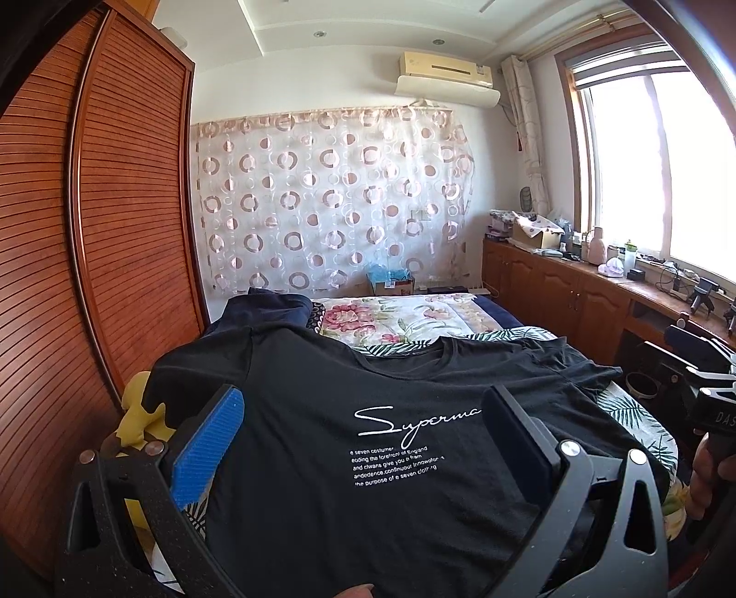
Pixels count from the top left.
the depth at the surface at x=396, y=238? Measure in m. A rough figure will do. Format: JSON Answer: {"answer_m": 2.1}
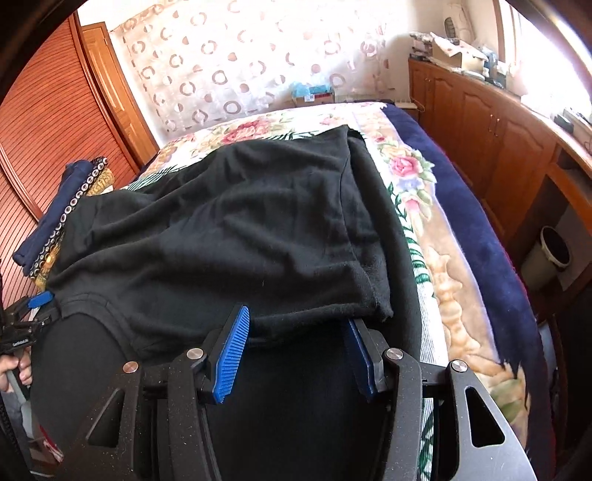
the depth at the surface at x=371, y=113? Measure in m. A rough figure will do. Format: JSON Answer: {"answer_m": 1.0}
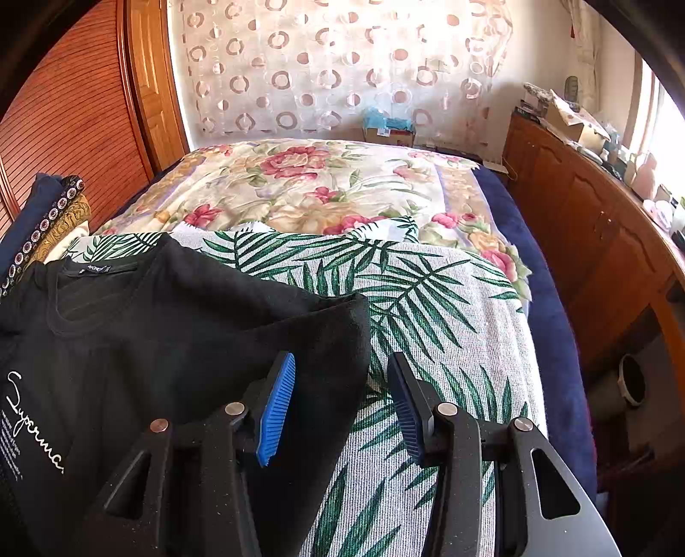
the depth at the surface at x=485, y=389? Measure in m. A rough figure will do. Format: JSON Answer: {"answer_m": 0.1}
